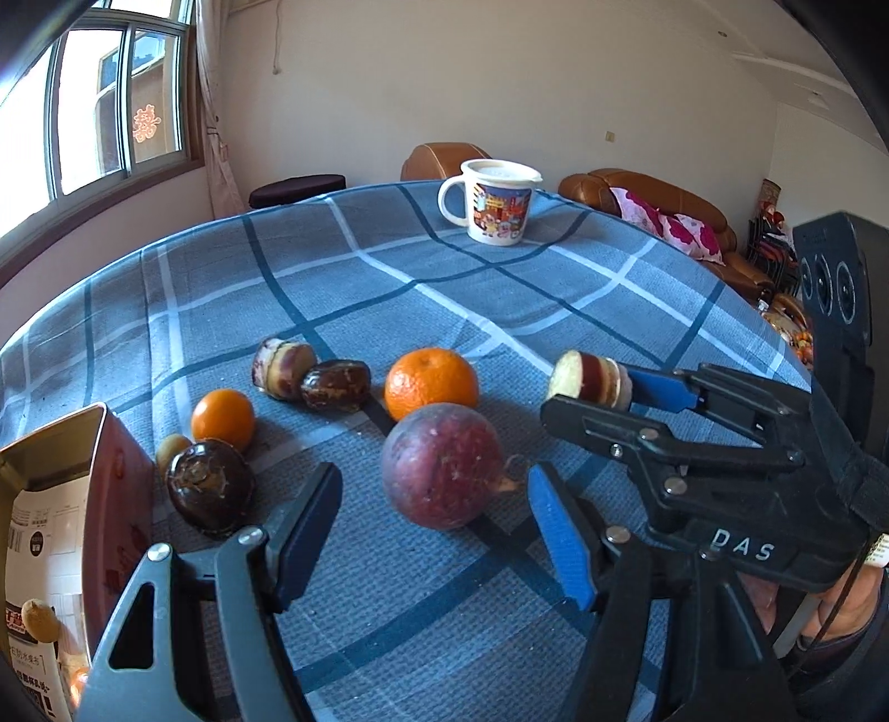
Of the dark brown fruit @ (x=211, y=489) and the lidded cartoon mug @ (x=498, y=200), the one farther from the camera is the lidded cartoon mug.
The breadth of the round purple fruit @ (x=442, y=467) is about 5 cm.
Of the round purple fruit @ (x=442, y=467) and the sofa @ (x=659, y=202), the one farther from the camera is the sofa.
